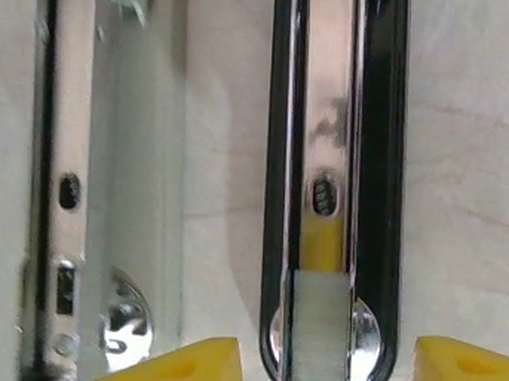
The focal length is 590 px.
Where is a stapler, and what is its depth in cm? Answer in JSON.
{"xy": [100, 306], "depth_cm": 14.1}
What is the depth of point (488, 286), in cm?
15.0
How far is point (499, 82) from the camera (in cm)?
14.6
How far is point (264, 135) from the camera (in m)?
0.157
